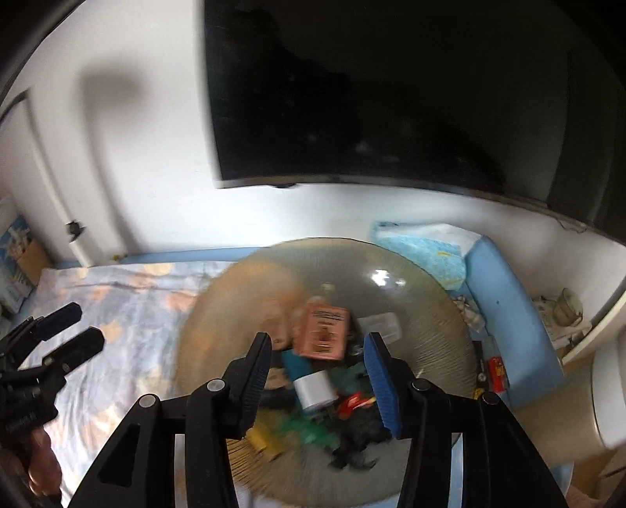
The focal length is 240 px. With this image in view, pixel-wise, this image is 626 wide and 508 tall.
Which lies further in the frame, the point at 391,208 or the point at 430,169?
the point at 391,208

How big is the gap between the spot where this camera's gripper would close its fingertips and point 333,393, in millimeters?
94

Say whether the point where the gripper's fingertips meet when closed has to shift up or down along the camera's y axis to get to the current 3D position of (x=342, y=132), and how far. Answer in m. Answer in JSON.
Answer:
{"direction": "up", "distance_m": 0.152}

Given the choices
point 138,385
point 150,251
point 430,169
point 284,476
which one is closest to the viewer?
point 284,476

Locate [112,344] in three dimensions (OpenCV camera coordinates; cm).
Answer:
(-30.1, 10.0, 25.3)

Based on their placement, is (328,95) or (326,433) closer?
(328,95)

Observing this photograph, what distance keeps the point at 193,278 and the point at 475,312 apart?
409 mm

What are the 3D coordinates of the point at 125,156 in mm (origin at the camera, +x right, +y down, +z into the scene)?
(-294, -185, 251)

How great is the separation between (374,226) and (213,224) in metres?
0.25

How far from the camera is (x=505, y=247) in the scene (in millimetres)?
363

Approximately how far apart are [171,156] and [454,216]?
1.430 feet

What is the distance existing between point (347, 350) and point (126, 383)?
0.932 feet

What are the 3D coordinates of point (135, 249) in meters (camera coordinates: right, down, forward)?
(-0.365, -0.054, 0.386)

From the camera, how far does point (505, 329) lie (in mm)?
225

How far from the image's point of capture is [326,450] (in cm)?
16.5

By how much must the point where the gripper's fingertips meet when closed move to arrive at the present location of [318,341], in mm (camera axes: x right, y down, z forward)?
(2, 29, 107)

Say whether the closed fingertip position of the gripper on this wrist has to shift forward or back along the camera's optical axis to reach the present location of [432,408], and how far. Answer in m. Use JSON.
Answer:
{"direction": "back", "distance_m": 0.070}

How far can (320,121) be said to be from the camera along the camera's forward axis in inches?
6.35

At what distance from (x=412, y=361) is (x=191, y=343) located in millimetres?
214

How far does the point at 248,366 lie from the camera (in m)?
0.09

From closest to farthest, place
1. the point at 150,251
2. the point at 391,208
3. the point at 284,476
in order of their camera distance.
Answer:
the point at 284,476 < the point at 391,208 < the point at 150,251

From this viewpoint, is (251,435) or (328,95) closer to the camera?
(328,95)

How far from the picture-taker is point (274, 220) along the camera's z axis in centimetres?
35.1

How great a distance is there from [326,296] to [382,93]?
0.727ft

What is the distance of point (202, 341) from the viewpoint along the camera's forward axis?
21.0 cm

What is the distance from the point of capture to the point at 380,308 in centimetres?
26.7

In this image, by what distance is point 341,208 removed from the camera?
33.5 centimetres
